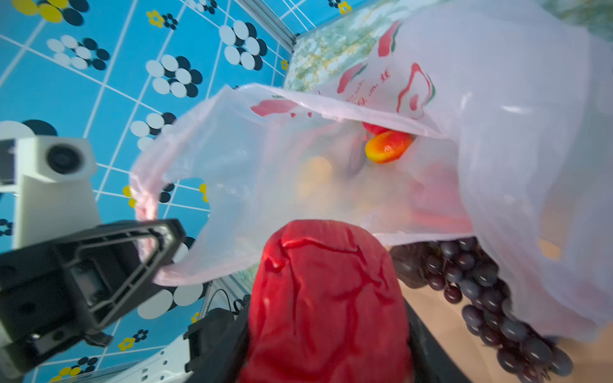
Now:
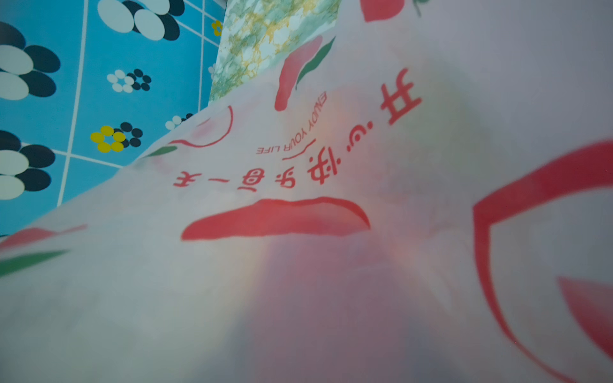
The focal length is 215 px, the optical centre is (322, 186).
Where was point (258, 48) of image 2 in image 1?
[316, 73]
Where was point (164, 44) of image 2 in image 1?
[253, 72]
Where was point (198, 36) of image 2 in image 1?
[272, 68]
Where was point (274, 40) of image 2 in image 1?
[327, 69]
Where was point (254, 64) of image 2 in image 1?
[313, 82]
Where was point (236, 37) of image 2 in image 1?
[301, 68]
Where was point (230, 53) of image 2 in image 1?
[296, 77]
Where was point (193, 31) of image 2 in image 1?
[270, 65]
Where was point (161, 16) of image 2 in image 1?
[254, 56]
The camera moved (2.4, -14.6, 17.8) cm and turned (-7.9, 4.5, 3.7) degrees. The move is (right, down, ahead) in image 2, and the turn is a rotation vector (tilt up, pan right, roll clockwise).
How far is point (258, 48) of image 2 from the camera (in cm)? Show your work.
Same point in image 1: (316, 73)
Lens distortion: small, but non-square pixels can throw off triangulation
Estimated depth ≈ 35.1 cm
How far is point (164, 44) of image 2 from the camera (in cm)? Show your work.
Same point in image 1: (253, 72)
Lens distortion: small, but non-square pixels can throw off triangulation
Estimated depth ≈ 43.7 cm
